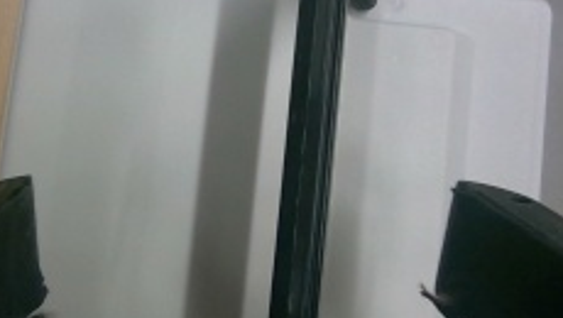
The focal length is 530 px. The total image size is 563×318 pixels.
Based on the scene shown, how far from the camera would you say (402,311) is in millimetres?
133

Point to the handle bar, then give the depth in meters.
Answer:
(309, 182), 0.092 meters

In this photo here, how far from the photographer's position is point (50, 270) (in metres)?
0.120

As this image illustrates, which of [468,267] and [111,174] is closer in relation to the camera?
[468,267]

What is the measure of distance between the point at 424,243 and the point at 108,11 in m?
0.098

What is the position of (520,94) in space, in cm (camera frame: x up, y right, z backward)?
(1.6, 6.0, -14.8)

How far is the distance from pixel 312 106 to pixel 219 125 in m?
0.043

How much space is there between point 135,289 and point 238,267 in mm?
25

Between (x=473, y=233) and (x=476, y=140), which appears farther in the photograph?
(x=476, y=140)

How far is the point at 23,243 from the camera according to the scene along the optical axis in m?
0.085

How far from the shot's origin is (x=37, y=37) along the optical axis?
0.129 m

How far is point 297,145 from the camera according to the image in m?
0.093

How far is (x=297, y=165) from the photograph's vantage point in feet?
0.303

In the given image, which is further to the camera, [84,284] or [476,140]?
[476,140]

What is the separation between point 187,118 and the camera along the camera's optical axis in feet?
0.430

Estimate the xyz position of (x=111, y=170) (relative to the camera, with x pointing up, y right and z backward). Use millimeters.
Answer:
(-3, -42, -126)

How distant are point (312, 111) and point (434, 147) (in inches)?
2.29

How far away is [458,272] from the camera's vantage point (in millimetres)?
99
